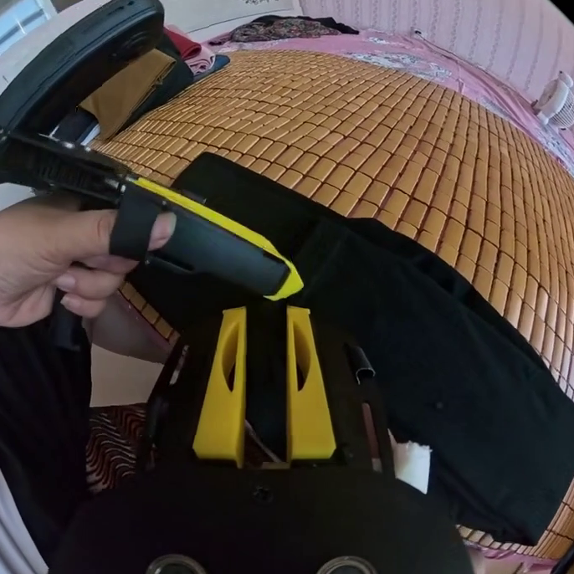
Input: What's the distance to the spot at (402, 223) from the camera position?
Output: It's 223 mm away.
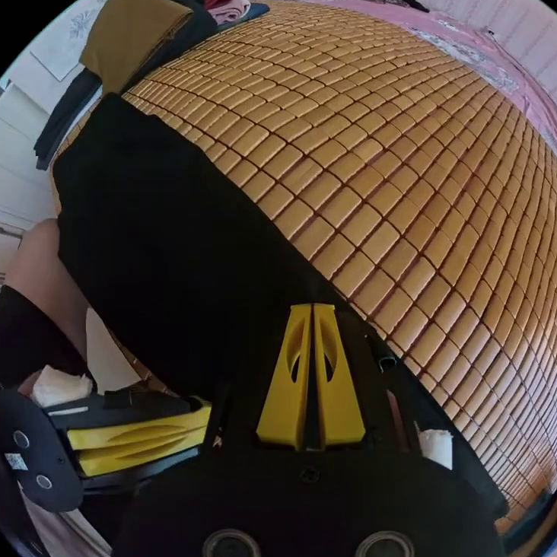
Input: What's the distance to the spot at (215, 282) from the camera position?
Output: It's 175 mm away.
